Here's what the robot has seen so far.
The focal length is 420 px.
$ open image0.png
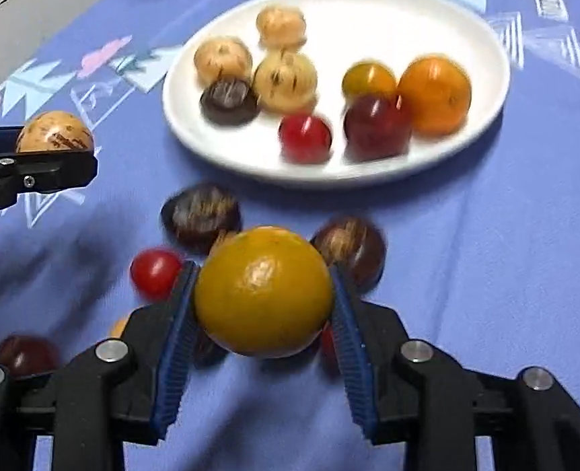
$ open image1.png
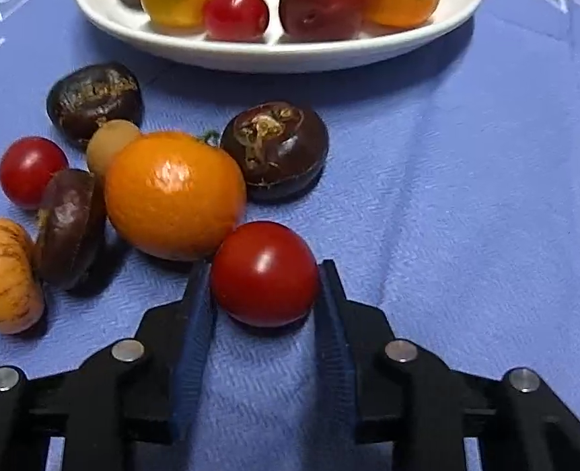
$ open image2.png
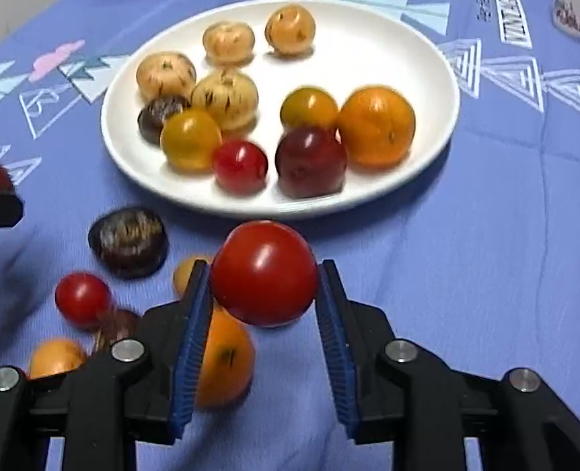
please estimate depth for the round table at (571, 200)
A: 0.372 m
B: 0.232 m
B
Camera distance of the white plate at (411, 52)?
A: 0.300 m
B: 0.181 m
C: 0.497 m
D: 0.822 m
A
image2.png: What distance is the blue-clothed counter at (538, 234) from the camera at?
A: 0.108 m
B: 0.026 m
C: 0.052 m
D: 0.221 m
D
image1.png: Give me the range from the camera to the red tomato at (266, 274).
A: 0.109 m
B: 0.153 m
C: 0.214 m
A
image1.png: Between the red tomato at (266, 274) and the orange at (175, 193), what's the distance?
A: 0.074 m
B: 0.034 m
B
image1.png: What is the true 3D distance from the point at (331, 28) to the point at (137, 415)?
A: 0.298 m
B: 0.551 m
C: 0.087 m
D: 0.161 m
D
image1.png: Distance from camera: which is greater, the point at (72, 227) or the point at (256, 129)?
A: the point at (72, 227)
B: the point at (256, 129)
B
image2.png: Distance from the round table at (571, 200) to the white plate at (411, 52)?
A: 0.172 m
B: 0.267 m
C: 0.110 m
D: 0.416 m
A
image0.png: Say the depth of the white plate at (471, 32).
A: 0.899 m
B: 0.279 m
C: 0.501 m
B
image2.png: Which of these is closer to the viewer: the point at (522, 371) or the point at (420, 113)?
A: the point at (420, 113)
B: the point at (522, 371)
B
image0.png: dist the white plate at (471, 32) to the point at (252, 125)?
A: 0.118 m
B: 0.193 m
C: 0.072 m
B
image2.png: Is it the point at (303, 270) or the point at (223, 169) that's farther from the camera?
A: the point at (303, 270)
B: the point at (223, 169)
B
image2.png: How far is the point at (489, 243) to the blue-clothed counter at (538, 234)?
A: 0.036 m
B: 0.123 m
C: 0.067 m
A
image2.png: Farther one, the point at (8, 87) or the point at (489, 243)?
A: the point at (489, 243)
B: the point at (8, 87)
B
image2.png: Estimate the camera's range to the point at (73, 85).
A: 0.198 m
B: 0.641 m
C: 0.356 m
C
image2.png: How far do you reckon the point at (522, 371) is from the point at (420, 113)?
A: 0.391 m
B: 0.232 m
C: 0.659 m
B
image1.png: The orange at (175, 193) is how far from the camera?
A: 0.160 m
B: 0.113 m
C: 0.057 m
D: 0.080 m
B
